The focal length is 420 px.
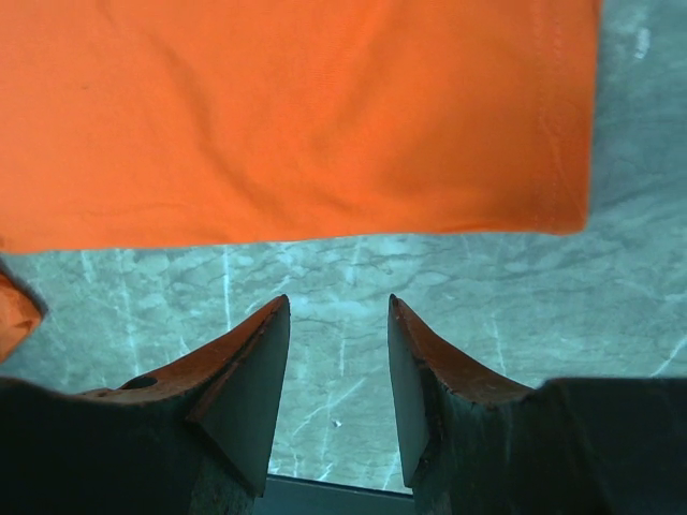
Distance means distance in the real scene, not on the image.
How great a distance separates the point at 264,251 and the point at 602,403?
210mm

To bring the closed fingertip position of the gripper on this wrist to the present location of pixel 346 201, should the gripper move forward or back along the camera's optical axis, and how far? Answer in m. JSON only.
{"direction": "forward", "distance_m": 0.049}

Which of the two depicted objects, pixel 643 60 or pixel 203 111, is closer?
pixel 643 60

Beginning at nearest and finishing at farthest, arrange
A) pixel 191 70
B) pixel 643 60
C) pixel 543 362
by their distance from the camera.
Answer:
pixel 643 60 → pixel 191 70 → pixel 543 362

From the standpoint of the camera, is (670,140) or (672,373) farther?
(672,373)

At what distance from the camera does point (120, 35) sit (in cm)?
19.0

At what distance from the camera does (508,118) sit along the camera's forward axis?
0.162 metres

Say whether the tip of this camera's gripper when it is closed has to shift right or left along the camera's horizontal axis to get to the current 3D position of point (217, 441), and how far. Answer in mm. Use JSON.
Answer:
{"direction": "left", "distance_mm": 18}

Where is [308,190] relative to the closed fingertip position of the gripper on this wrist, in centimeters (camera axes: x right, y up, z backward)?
(-1.5, 4.9, -5.2)

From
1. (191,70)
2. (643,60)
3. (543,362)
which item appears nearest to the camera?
(643,60)

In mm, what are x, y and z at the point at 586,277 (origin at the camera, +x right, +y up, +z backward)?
(104, -10, -187)

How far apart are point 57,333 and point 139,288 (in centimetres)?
11.8

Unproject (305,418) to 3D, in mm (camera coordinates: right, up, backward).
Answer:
(-33, -116, -298)

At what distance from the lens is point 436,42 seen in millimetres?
156

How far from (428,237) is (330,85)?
0.264ft

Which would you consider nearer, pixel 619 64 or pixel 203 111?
pixel 619 64

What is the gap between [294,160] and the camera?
0.197m

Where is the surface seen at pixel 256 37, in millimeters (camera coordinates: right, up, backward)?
(-40, 91, -174)

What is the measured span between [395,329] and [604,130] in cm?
11.2

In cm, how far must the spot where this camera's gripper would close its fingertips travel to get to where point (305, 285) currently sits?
8.8

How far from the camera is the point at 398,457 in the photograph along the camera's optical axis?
29.0cm

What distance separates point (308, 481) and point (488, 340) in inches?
8.34

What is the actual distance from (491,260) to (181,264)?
0.177m

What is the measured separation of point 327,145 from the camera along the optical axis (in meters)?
0.188

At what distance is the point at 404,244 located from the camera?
0.670ft

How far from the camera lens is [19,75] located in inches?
8.52

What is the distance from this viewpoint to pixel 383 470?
303 mm
